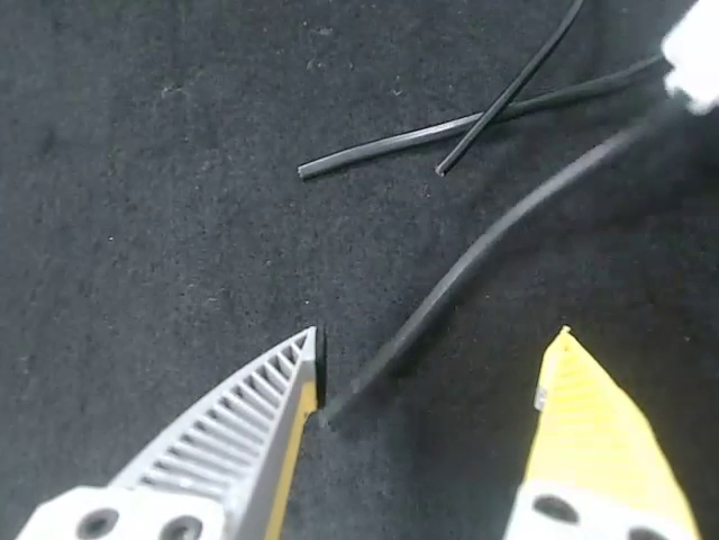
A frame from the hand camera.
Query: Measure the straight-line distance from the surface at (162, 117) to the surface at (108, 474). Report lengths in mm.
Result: 120 mm
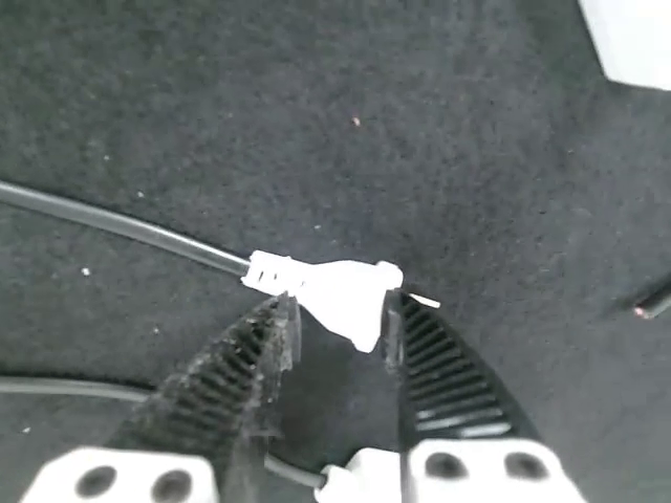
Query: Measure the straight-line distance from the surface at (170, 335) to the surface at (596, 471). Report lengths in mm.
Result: 173 mm
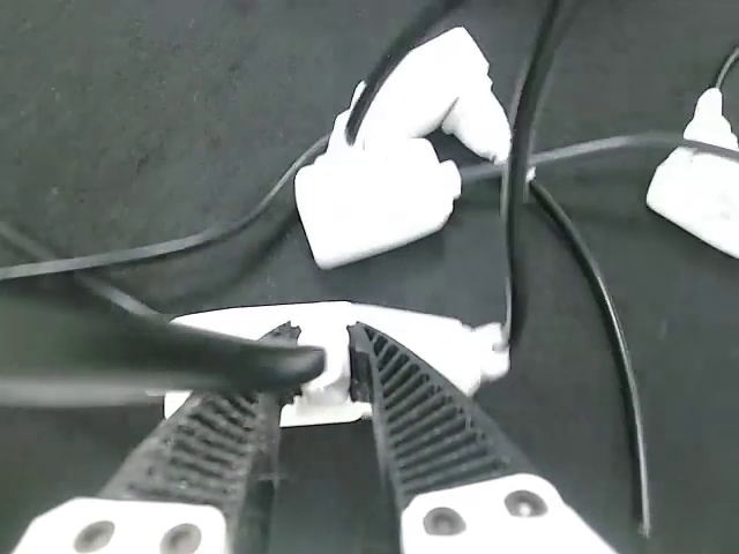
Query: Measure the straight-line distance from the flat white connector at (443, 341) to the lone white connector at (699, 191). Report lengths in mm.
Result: 117 mm
